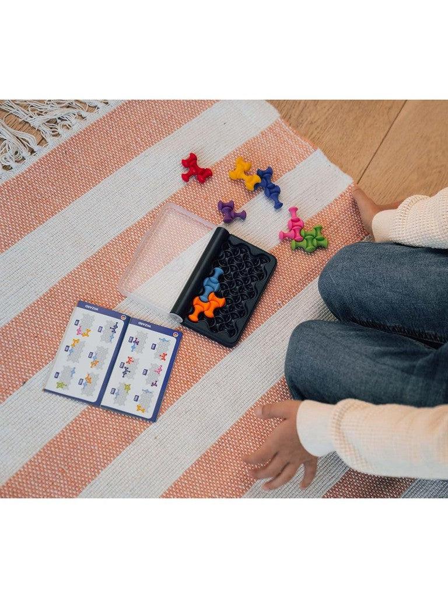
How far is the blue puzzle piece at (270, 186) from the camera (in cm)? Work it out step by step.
Opposite edges: (259, 169), (276, 210)
True size ≈ 8.2 cm
Size in the image = sqrt((276 - 259)^2 + (210 - 169)^2) = 44 px
Focal length ≈ 520 px
Depth = focal length * true size / size in the image = 520 * 8.2 / 44 = 96.9 cm
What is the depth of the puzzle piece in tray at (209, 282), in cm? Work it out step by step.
Opposite edges: (215, 267), (205, 300)
True size ≈ 6.0 cm
Size in the image = sqrt((215 - 205)^2 + (300 - 267)^2) = 34 px
Depth = focal length * true size / size in the image = 520 * 6.0 / 34 = 91.8 cm
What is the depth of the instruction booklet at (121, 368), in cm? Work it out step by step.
Opposite edges: (59, 344), (169, 378)
True size ≈ 19.2 cm
Size in the image = sqrt((169 - 59)^2 + (378 - 344)^2) = 115 px
Depth = focal length * true size / size in the image = 520 * 19.2 / 115 = 86.8 cm
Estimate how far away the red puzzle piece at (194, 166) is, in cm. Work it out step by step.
Opposite edges: (181, 174), (213, 174)
True size ≈ 5.7 cm
Size in the image = 213 - 181 = 32 px
Depth = focal length * true size / size in the image = 520 * 5.7 / 32 = 92.6 cm
